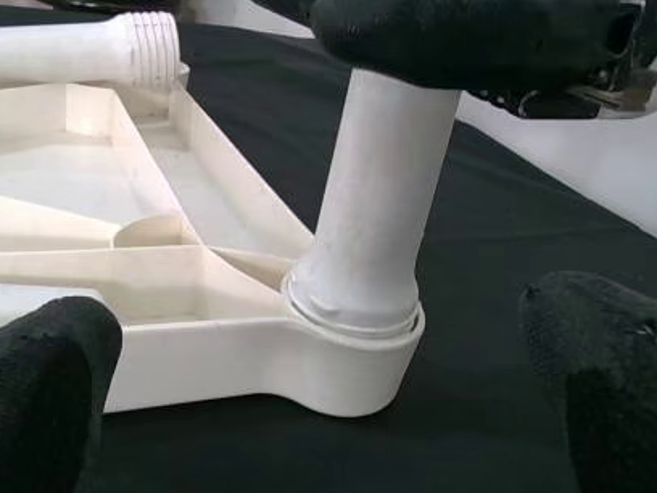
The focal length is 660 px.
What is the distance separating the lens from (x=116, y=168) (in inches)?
14.45

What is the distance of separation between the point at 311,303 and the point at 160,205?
10.6 cm

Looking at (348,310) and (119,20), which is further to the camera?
(119,20)

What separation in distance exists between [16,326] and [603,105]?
0.158 metres

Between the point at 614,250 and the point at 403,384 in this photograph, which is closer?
the point at 403,384

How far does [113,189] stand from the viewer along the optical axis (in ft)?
1.126

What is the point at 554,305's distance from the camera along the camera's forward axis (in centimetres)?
9.4

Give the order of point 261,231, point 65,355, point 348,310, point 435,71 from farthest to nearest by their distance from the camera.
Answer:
point 261,231 → point 348,310 → point 435,71 → point 65,355

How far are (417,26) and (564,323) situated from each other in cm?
7.3

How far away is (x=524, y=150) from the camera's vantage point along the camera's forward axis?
609 mm

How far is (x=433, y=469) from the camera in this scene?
0.714ft

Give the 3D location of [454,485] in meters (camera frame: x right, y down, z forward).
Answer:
(0.041, 0.077, 0.213)

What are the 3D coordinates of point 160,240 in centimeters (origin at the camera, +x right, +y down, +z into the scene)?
(-6.4, -0.2, 24.5)

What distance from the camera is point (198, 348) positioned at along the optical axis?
208 millimetres

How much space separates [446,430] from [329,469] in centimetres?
5.0

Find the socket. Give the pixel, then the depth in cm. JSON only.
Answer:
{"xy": [350, 379], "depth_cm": 22.4}

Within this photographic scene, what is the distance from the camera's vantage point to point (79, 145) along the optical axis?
1.264 ft

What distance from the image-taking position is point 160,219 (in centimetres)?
24.3
